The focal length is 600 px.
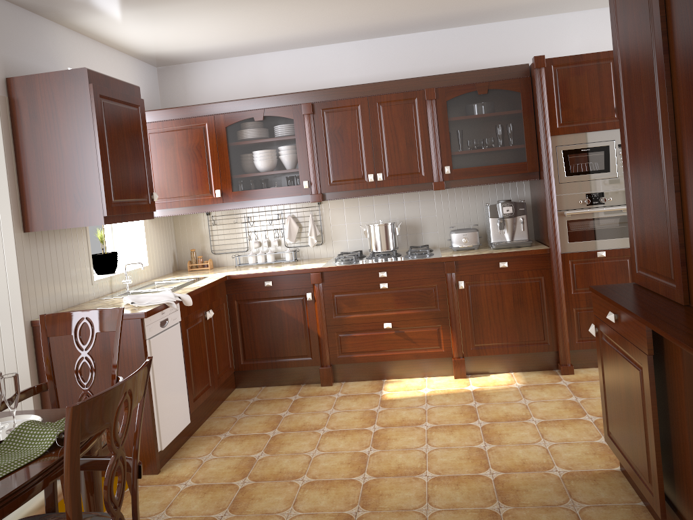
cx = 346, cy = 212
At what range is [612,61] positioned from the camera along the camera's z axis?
12.5ft

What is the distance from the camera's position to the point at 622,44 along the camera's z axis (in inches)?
93.2

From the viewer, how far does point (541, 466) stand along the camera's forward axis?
8.70ft

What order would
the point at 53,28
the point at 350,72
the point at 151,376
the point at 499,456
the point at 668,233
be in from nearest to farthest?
1. the point at 668,233
2. the point at 499,456
3. the point at 151,376
4. the point at 53,28
5. the point at 350,72

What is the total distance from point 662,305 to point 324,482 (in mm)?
1627

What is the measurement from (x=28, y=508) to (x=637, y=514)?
2.61 meters

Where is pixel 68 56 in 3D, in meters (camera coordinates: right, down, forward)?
(-1.66, -0.93, 3.56)

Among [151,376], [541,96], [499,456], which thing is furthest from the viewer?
[541,96]

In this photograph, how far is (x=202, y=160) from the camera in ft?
14.1

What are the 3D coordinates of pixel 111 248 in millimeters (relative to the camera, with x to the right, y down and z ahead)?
(-1691, 264, 4301)

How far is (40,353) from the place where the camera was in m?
3.01

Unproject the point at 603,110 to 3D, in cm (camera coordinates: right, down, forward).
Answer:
(163, -65, 380)

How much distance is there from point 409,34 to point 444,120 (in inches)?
34.5

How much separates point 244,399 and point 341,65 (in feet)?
8.30

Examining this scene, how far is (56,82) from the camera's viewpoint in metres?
2.96

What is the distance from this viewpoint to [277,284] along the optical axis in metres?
4.13

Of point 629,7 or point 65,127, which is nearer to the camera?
point 629,7

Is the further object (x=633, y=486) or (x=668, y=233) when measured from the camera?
(x=633, y=486)

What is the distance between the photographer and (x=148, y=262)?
4.31 meters

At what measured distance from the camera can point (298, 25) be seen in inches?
158

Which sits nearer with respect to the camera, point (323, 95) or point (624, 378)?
point (624, 378)

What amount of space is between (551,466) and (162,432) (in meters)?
1.88

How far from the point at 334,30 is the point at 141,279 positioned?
7.27 feet
